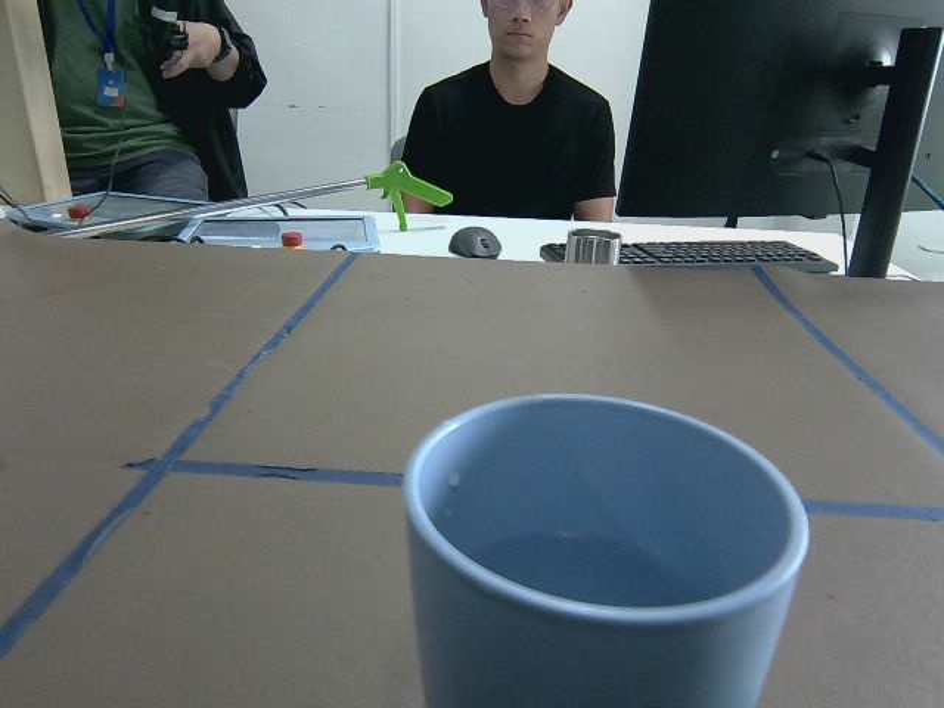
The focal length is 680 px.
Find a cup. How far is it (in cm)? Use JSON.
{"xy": [608, 549], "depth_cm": 17.9}
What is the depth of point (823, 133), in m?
0.754
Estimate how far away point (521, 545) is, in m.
0.179
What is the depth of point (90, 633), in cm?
23.1
